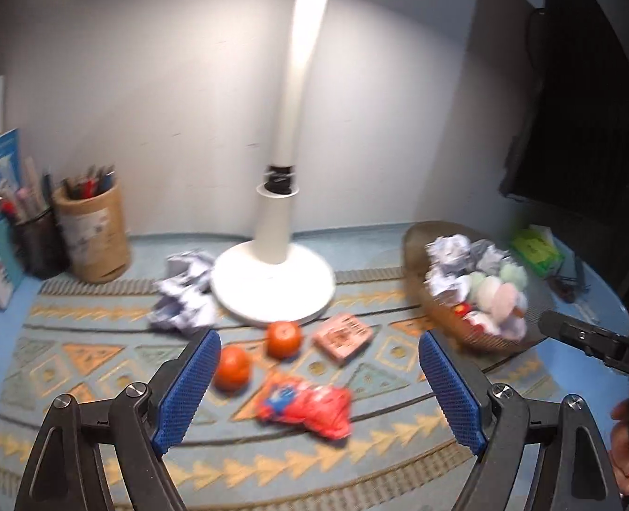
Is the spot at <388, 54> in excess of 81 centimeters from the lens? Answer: No.
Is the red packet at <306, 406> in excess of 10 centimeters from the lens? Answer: Yes.
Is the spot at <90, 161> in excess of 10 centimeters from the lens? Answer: Yes.
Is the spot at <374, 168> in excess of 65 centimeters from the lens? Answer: No.
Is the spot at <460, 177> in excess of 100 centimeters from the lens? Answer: No.
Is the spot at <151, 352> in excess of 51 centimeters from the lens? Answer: No.
